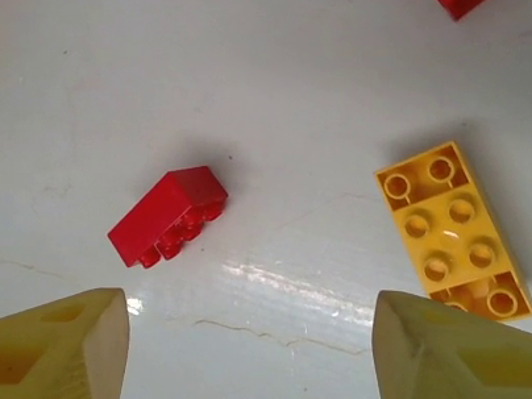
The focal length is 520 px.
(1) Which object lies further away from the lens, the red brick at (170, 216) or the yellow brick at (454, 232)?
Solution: red brick
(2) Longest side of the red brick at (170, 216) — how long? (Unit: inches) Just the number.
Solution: 2
